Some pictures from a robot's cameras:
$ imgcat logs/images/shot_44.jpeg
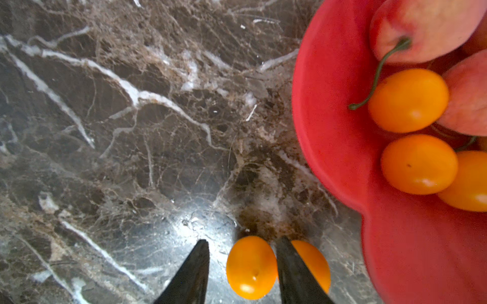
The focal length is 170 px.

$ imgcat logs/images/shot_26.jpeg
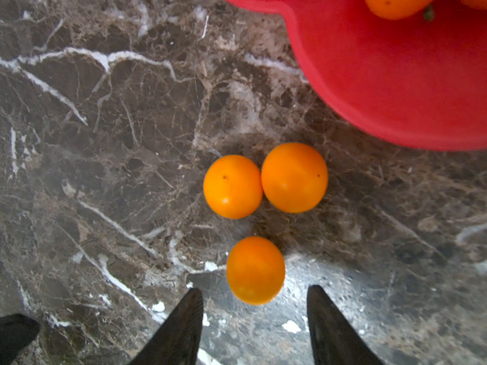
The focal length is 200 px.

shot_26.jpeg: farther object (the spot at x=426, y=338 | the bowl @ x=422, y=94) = The spot at x=426, y=338
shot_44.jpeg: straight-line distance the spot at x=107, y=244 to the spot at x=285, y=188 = 14.1 cm
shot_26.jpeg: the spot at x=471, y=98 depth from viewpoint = 6.1 cm
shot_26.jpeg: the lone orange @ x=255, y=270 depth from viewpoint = 10.3 cm
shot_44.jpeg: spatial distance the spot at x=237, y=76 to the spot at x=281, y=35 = 3.8 cm
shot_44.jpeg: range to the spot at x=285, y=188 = 12.4 cm
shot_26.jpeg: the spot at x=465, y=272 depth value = 9.7 cm
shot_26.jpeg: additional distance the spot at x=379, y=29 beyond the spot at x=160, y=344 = 2.3 cm
